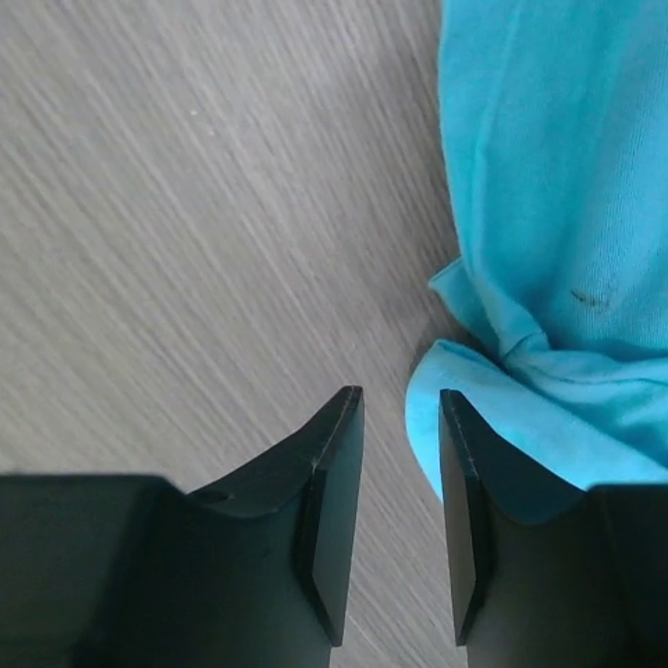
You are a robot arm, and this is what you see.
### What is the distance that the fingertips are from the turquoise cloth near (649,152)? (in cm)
8.6 centimetres.

